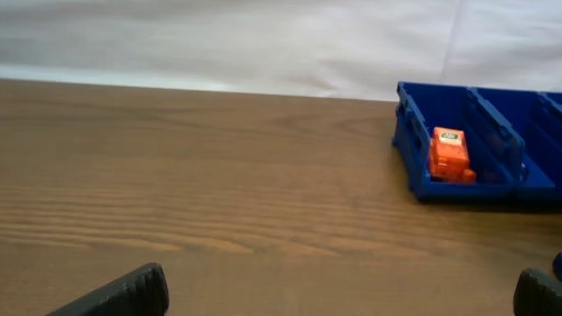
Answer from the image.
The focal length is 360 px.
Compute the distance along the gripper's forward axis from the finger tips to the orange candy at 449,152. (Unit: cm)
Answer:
30.2
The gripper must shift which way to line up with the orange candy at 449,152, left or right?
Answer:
right
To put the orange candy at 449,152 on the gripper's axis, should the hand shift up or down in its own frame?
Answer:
down
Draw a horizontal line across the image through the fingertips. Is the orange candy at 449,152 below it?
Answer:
no
